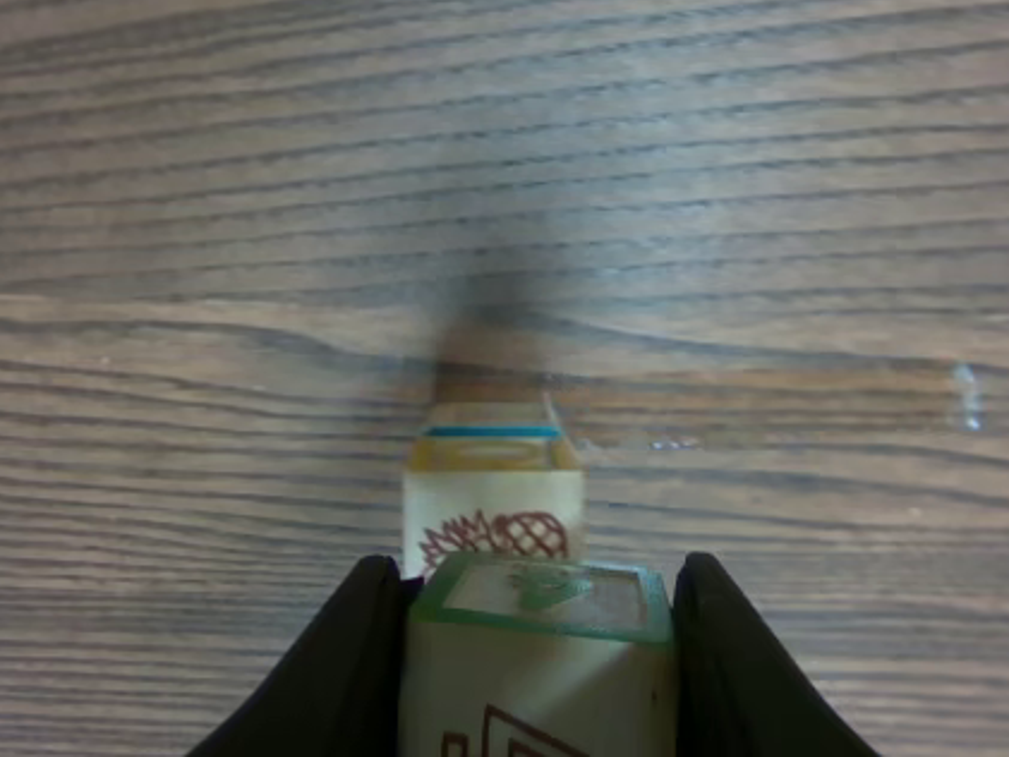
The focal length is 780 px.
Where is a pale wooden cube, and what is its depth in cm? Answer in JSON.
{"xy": [542, 662], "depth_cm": 7.9}
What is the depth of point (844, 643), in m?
0.19
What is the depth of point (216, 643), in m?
0.19
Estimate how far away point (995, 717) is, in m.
0.19
